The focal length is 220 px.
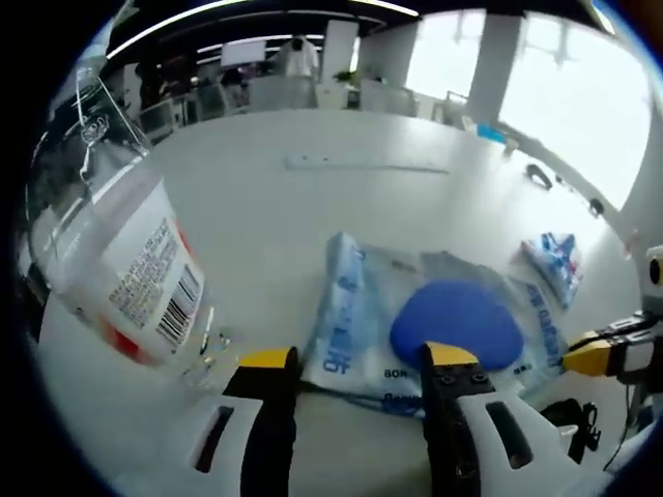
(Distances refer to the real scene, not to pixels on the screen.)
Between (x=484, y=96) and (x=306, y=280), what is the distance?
10.080ft

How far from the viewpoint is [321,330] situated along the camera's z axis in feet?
0.405

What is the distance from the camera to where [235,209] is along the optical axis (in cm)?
21.7

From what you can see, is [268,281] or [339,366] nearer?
[339,366]

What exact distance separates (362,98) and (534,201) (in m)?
1.190

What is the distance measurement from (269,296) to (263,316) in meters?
0.017

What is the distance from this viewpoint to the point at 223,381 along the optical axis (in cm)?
9.9

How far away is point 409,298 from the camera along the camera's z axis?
14.9 cm

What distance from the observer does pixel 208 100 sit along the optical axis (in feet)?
5.020

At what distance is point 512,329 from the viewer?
0.445 ft

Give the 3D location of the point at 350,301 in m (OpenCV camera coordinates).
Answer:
(-0.001, 0.030, 0.138)

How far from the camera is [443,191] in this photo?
0.309 metres

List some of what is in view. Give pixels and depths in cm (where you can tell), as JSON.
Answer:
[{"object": "thin pale strip", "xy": [368, 164], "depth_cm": 33.6}, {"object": "white table", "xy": [268, 208], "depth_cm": 22.3}, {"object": "clear bottle", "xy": [124, 259]}, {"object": "clear plastic bag", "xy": [357, 311]}, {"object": "blue packet", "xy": [554, 259]}]

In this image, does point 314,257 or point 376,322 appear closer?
point 376,322

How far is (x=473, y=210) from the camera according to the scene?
0.282 metres

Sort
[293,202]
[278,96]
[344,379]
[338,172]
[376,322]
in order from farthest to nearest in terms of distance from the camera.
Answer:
[278,96] → [338,172] → [293,202] → [376,322] → [344,379]

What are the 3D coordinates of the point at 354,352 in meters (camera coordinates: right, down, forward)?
(0.001, 0.058, 0.121)

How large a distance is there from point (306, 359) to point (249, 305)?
2.32 inches
